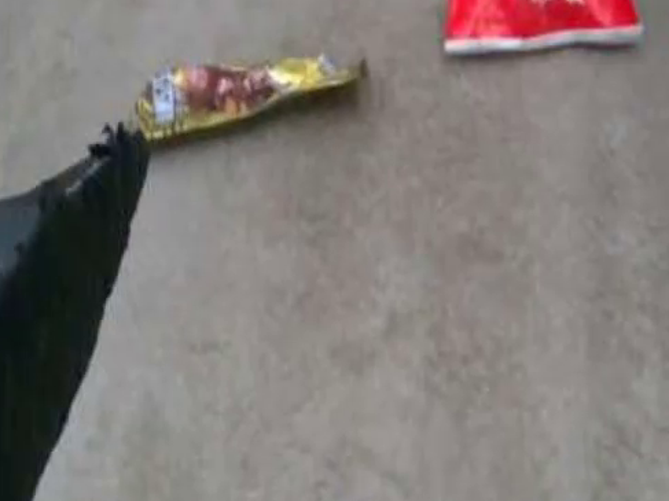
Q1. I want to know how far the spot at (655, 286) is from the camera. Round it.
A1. Its depth is about 43cm.

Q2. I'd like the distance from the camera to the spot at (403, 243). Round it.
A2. The spot at (403, 243) sits about 47cm away.

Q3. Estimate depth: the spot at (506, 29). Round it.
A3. Roughly 54cm.

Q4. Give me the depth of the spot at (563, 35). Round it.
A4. Roughly 54cm.

